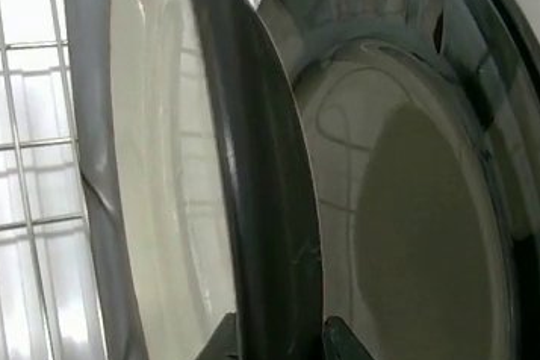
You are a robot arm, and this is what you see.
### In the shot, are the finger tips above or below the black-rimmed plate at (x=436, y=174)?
The finger tips appear below the black-rimmed plate at (x=436, y=174) in the shot.

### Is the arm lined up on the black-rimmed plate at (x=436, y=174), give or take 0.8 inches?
no

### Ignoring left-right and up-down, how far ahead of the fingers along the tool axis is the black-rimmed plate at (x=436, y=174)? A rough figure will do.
The black-rimmed plate at (x=436, y=174) is 1 inch ahead.

